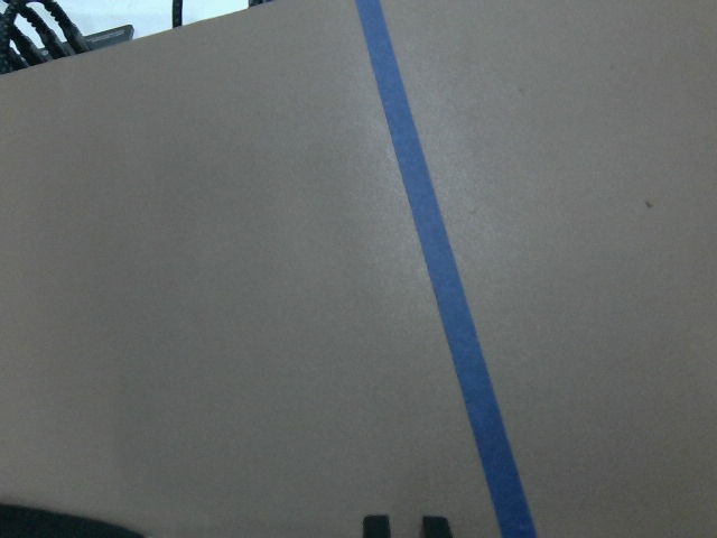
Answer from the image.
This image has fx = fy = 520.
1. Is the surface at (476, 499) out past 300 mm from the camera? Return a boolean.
False
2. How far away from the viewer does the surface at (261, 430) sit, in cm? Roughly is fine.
About 17 cm
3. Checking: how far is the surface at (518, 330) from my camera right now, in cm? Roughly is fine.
About 18 cm
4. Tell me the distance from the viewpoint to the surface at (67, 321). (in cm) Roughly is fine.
About 20 cm
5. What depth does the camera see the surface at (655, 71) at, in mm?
About 203 mm
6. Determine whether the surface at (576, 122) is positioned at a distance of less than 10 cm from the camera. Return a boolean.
False
